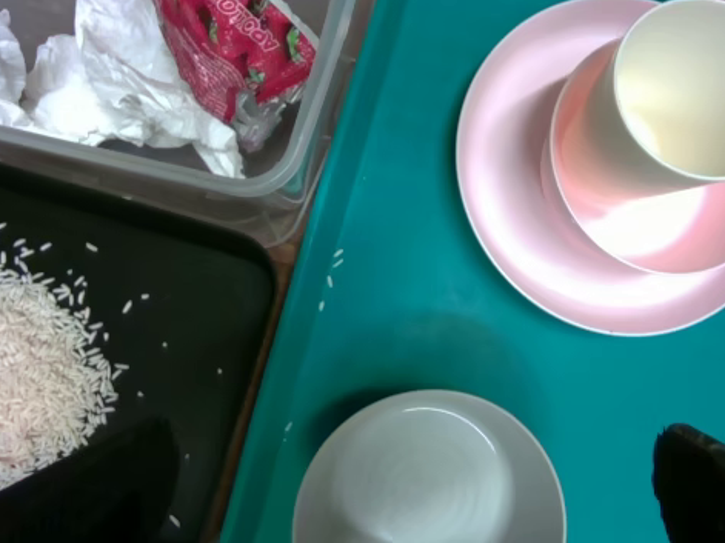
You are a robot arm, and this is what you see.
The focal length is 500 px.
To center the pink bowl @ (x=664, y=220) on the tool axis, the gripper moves 5.4 inches right and 1.1 inches down.
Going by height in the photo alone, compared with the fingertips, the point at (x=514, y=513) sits lower.
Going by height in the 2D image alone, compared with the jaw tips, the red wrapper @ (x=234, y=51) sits higher.
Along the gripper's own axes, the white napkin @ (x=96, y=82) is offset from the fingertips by 5.8 inches left, 1.9 inches up and 6.6 inches forward.
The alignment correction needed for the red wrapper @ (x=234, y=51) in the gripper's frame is 3.1 inches left and 2.4 inches up.
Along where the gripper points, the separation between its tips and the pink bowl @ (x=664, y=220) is 7.6 inches.
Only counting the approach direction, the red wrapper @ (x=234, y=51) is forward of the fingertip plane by 6.3 inches.
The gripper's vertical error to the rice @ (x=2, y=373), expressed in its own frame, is 3.1 inches down.
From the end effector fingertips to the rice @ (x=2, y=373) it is 9.8 inches.
